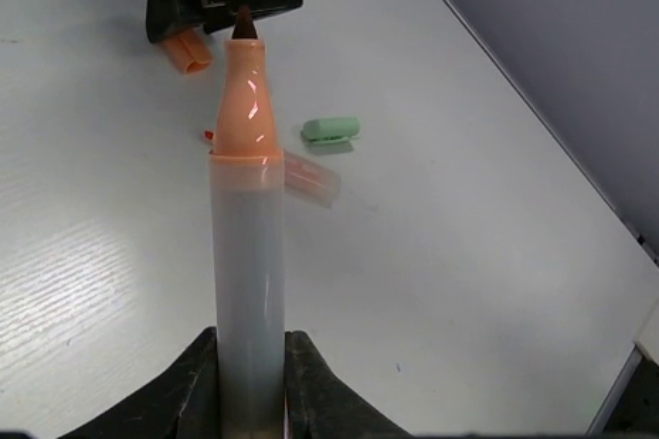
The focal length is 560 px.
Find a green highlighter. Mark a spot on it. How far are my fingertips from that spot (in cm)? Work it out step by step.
Where the fingertips would meet: at (255, 340), depth ≈ 14.9 cm
Green highlighter: at (319, 130), depth ≈ 40.4 cm
Ahead = object depth - fingertip depth = 40.4 - 14.9 = 25.5 cm
Right of the fingertips ≈ 3.7 cm
Down from the fingertips ≈ -12.5 cm
Total distance = √(ahead² + right² + down²) = √(25.5² + 3.7² + (-12.5)²) = 28.6 cm
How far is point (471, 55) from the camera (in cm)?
57.4
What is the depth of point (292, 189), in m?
0.390
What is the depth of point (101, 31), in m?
0.372
